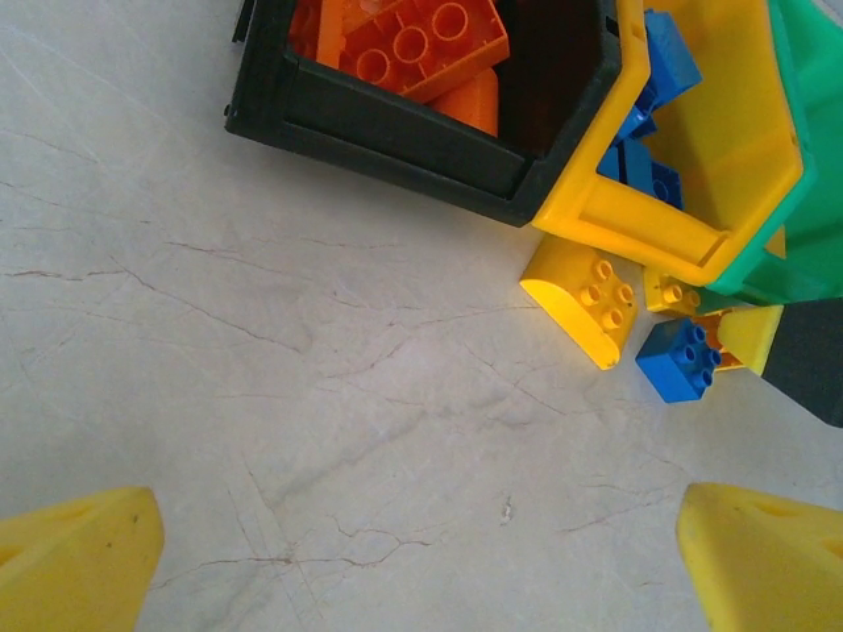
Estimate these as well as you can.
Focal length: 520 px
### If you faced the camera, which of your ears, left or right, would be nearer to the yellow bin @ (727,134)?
Left.

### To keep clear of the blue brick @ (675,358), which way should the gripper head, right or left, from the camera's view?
Left.

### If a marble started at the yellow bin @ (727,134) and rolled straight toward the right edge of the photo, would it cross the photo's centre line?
No.

